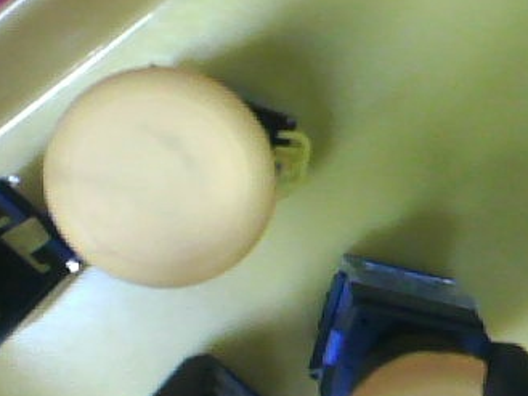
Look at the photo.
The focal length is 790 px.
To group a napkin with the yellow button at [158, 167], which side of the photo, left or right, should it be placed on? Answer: Left
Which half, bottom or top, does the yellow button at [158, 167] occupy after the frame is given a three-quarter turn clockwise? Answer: Bottom
